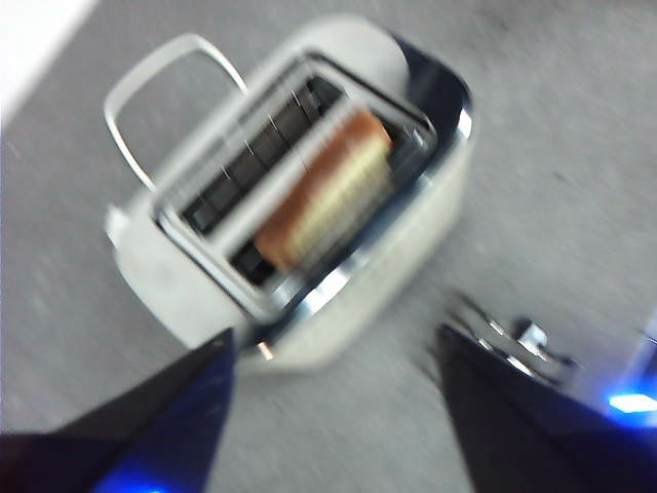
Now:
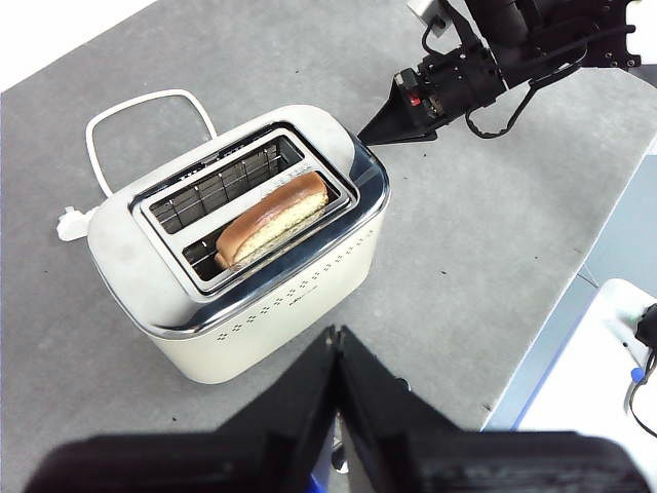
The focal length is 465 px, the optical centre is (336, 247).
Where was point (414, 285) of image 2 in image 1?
[522, 203]
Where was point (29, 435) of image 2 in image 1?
hidden
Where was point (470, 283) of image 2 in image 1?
[598, 183]
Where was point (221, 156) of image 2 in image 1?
[242, 121]
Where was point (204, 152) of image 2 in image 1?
[222, 122]
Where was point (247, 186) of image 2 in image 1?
[284, 143]
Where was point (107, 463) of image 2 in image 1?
on the gripper
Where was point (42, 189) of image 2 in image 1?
[85, 195]
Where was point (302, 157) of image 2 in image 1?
[342, 92]
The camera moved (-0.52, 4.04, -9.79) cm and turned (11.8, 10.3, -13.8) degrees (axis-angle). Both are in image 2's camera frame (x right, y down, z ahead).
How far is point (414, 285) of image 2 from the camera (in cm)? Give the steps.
In image 1: (522, 203)
Lens distortion: small
With the camera's turn undone = (522, 203) rotated by (-11.8, -10.3, 13.8) degrees = (426, 332)
Shift in y = 332 - 285 = 47 px
Pixels from centre = 332 - 247 = 85 px
Depth = (focal length * move down - pixels from centre * move ahead) / shift = (465 * 4.04 - 85 * (-9.79)) / 47 = (1878.6 - (-832.15)) / 47 = 2710.75 / 47 = 57.7 cm
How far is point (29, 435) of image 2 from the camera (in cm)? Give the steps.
In image 1: hidden, so can't triangulate
Depth: about 46.5 cm
